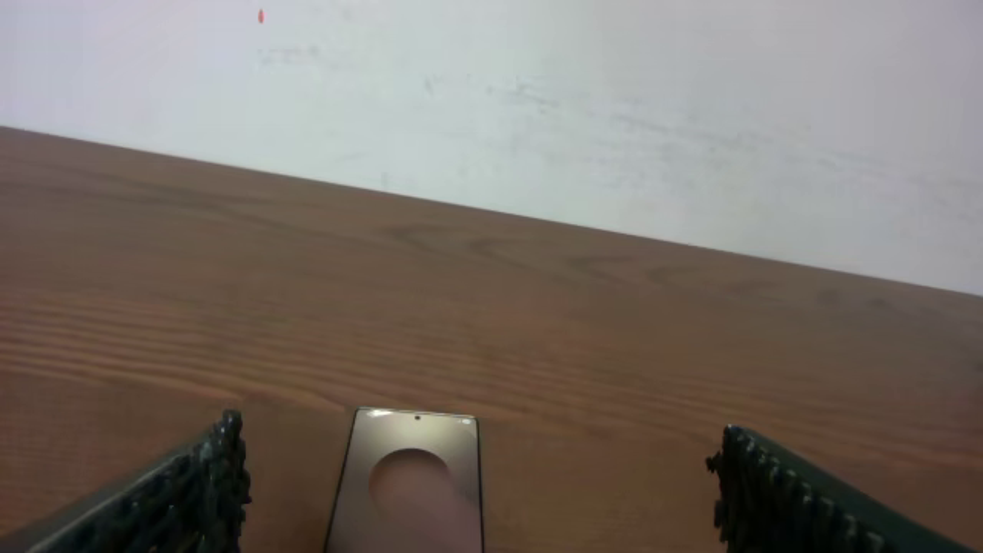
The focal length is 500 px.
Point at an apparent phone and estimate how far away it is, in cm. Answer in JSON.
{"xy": [407, 498], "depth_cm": 27.3}
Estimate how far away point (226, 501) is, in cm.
8.9
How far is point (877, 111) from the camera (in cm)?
60.7
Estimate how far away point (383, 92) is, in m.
0.549
